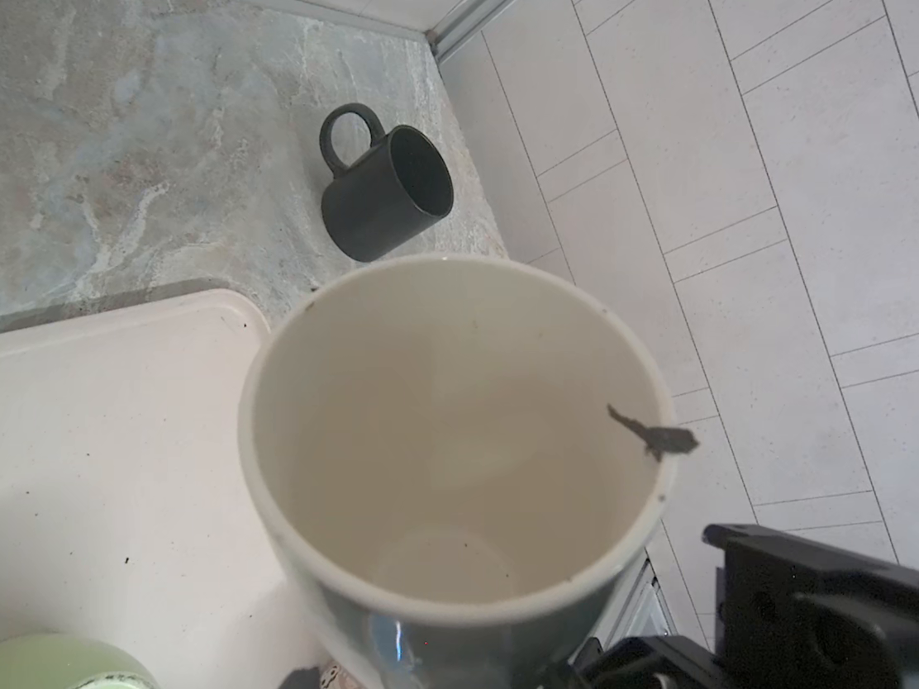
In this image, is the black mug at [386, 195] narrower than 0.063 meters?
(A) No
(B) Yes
(A)

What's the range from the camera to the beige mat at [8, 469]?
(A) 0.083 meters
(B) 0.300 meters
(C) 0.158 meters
(B)

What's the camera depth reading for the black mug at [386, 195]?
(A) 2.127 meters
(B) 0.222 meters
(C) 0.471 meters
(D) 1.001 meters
(C)

